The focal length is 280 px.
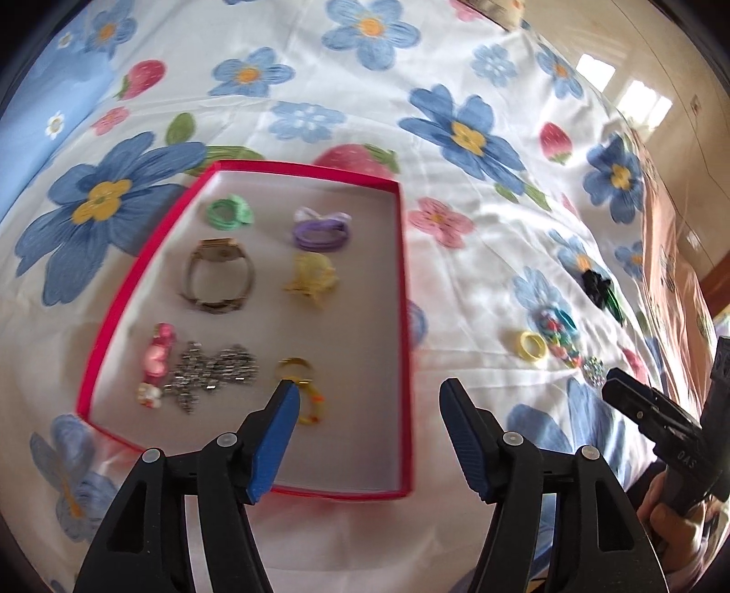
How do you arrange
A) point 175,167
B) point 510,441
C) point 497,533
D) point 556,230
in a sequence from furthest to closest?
point 556,230 → point 175,167 → point 510,441 → point 497,533

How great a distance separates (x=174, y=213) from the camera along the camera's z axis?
0.200 meters

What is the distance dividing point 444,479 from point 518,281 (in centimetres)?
23.5

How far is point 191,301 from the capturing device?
182 mm

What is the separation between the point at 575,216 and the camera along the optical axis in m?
0.516

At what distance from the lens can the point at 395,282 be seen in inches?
9.24

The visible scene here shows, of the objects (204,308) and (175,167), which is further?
(175,167)

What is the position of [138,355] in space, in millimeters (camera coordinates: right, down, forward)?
(-165, 31, 150)

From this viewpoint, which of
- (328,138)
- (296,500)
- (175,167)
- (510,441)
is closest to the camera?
(510,441)

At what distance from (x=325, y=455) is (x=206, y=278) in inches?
6.29

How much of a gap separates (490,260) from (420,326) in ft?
0.465

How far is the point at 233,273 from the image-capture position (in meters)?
0.206

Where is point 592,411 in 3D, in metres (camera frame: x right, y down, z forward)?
(0.236, 0.105, 0.215)

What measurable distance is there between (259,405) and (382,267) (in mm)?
151

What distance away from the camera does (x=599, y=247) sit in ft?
1.826

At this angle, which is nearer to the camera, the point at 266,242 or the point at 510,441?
the point at 510,441

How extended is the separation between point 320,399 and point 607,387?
0.316 meters

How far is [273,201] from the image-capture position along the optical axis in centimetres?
26.2

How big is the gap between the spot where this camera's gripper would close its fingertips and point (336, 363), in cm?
6.0

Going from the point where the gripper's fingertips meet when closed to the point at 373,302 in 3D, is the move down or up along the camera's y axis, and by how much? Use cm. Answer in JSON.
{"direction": "up", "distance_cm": 4.2}

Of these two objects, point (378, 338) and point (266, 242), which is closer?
point (378, 338)

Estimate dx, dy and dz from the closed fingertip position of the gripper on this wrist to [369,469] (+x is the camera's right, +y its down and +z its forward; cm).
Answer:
(0.0, 6.0, 2.1)

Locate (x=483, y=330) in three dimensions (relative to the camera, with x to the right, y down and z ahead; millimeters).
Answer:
(102, 17, 237)

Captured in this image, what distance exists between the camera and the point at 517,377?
8.46 inches

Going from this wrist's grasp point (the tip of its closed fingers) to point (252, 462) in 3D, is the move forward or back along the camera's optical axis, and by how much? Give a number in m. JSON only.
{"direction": "back", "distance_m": 0.066}

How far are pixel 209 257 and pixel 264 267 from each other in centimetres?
4.9

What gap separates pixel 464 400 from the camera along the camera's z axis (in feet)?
0.304
